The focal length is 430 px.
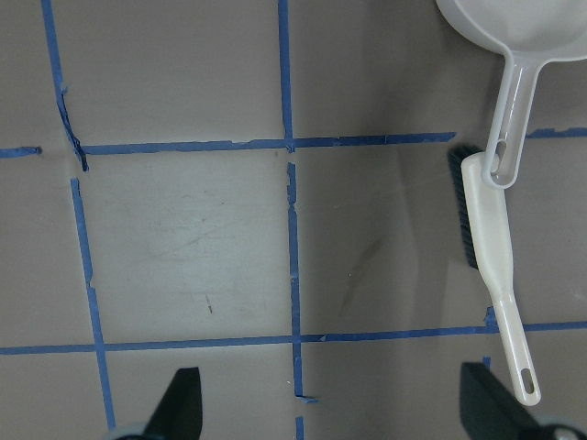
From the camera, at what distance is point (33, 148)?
461mm

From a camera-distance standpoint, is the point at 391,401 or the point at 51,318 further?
the point at 391,401

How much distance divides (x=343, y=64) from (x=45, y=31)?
1.012 feet

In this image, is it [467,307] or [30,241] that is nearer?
[30,241]

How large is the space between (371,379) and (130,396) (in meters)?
0.305

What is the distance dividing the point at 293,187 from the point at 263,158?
46 millimetres

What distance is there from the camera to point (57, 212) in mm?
478

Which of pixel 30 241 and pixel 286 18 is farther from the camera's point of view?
pixel 30 241

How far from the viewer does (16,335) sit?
0.512 metres

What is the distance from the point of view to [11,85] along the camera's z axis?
0.445m

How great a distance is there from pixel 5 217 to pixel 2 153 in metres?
0.072

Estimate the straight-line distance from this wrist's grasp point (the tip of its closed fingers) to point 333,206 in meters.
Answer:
0.337

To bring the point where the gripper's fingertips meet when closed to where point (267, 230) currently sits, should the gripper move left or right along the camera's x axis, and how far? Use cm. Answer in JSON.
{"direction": "left", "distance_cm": 4.5}

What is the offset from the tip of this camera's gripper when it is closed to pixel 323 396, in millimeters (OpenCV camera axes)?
(23, 167, 386)

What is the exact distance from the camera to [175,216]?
48.4 centimetres

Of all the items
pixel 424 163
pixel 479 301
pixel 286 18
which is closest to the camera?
pixel 286 18

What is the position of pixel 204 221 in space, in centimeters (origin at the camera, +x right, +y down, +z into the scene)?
(-10.4, 0.0, 48.6)

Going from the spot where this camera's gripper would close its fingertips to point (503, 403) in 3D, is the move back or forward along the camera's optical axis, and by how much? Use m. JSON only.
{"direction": "back", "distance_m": 0.042}

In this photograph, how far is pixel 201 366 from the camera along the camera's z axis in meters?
0.530

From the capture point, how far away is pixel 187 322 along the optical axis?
1.690 ft

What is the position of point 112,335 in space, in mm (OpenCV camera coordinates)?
(-223, 138, 516)

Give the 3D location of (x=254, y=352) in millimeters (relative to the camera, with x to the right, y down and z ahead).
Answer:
(-51, 162, 528)

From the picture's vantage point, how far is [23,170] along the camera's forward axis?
0.466 metres

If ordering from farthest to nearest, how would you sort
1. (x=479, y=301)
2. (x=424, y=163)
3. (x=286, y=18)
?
1. (x=479, y=301)
2. (x=424, y=163)
3. (x=286, y=18)

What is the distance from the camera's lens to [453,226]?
49.7 centimetres

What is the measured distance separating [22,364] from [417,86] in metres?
0.571

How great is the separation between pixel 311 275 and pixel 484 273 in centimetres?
19.1
